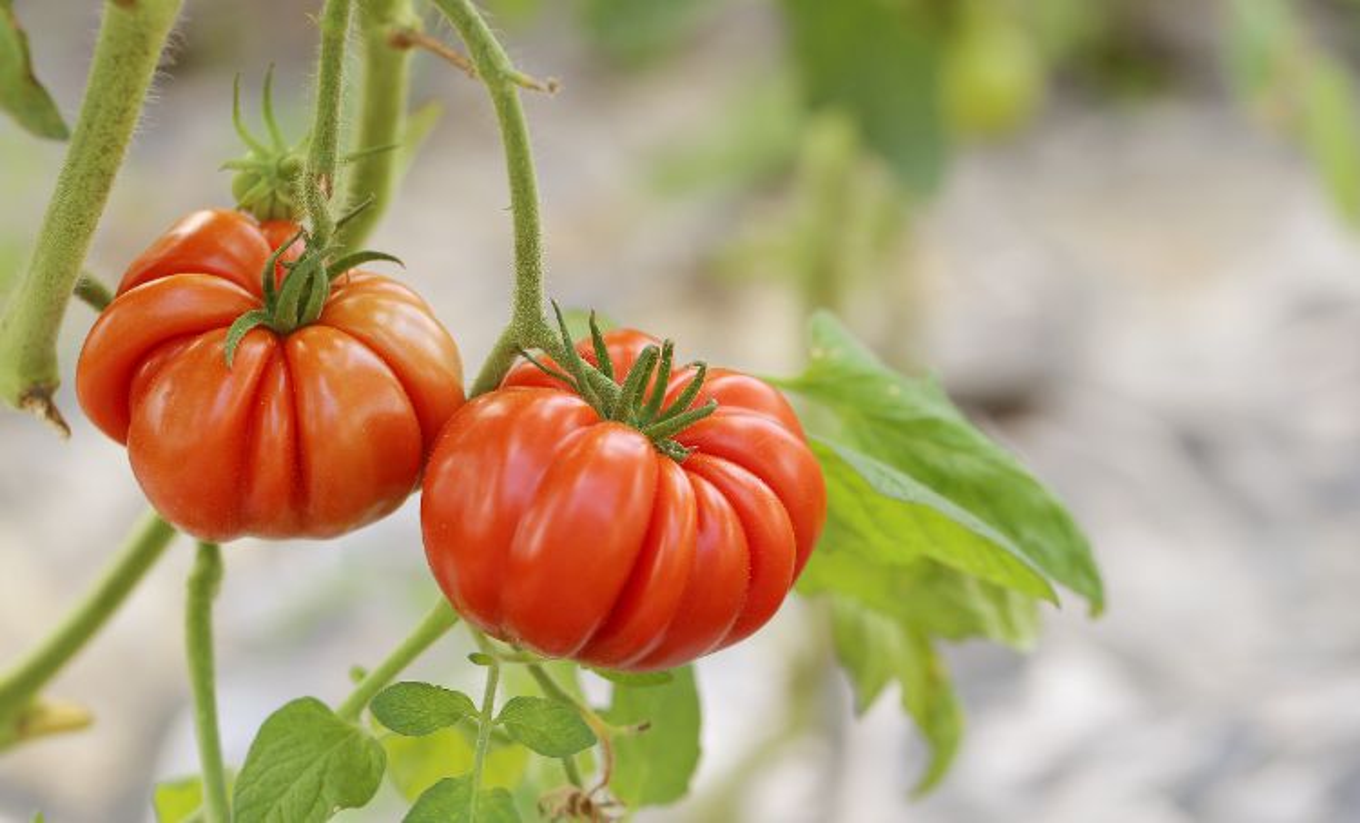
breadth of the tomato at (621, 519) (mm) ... 79
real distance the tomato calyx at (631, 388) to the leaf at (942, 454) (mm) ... 139
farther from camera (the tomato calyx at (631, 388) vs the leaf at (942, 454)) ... leaf
